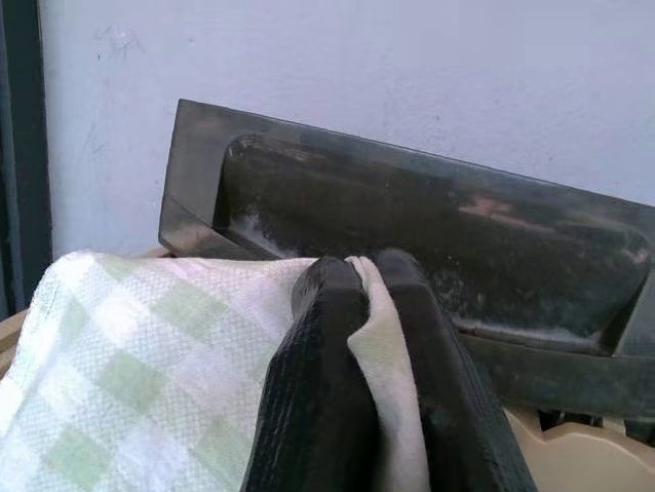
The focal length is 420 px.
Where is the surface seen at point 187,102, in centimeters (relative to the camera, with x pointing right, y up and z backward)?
(-12.1, 12.5, -35.8)

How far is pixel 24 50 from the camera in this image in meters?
0.582

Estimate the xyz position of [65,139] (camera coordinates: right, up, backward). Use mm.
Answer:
(-385, 157, -605)

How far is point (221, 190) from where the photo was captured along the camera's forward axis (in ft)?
1.158

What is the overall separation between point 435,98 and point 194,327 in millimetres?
435

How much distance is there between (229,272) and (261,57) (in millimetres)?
464

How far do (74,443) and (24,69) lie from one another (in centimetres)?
68.0

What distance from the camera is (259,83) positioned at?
20.05 inches

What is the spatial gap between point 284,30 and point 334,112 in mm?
110

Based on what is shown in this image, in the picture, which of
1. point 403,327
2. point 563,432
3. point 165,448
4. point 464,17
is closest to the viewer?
point 403,327

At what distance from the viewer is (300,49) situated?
483mm

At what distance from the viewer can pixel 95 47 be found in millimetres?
560

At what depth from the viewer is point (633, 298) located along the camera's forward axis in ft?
0.944

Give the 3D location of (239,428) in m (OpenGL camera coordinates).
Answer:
(-0.019, -0.039, -0.089)

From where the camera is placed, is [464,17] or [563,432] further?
[464,17]

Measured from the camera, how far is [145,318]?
10.1 cm

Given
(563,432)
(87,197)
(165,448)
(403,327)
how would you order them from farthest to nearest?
(87,197) > (563,432) > (165,448) > (403,327)

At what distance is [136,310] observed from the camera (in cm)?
10.3

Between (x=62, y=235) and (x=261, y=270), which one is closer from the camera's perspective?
(x=261, y=270)

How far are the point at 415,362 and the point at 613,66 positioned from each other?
48.5 cm

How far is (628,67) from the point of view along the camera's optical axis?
0.414 m

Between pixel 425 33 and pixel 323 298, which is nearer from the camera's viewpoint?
pixel 323 298

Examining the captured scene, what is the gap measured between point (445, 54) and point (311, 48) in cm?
15.1
